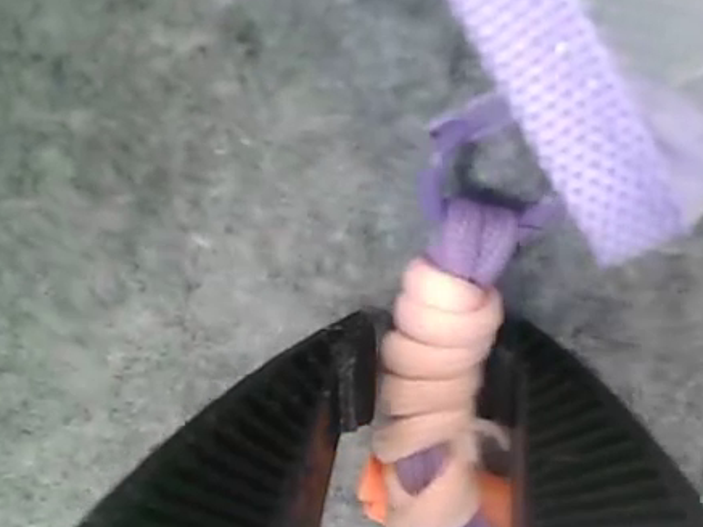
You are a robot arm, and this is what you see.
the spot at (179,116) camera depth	11 centimetres
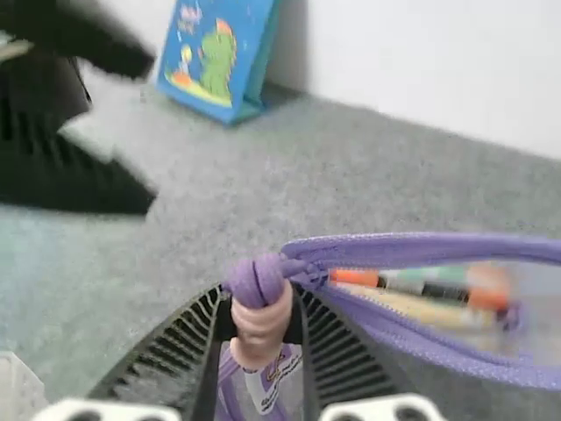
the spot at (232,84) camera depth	56 centimetres
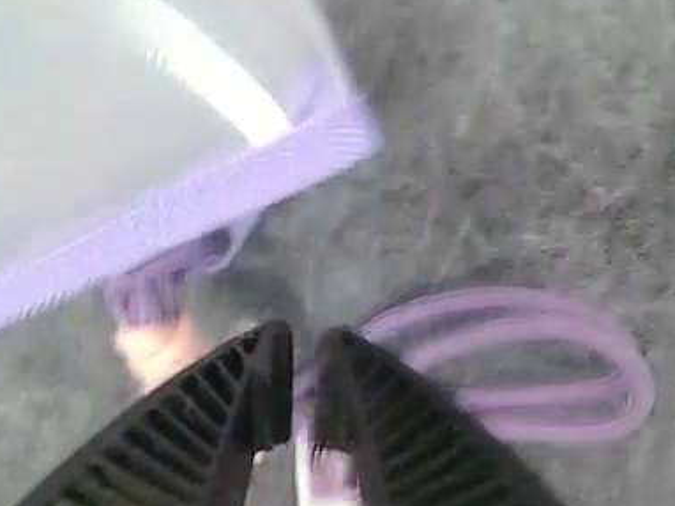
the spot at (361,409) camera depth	11 centimetres
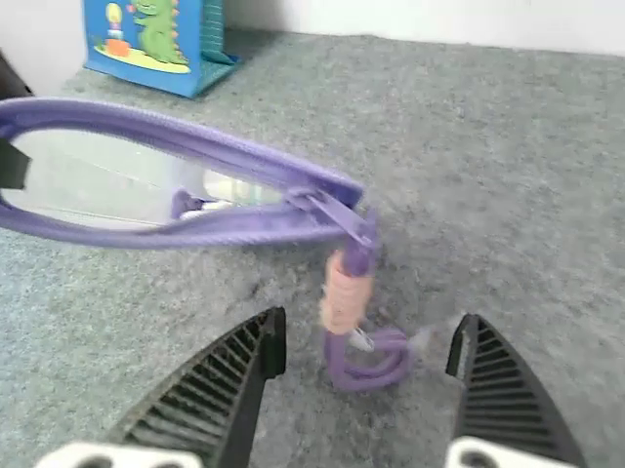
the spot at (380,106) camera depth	40 centimetres
